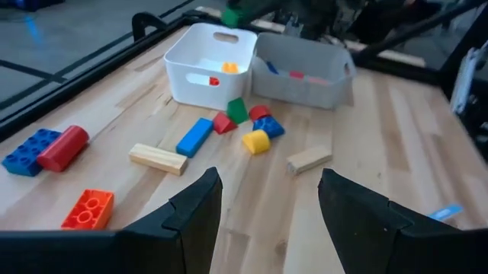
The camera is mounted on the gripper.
**Question:** Where should a robot be, left or right of the blue block @ (20,164), to push it away from the side edge of the picture it's nearest?
**Answer:** Left

**Question:** If the camera pans left, does the blue block @ (20,164) leave the frame later or earlier than whatever is at the centre right now?
**Answer:** Later

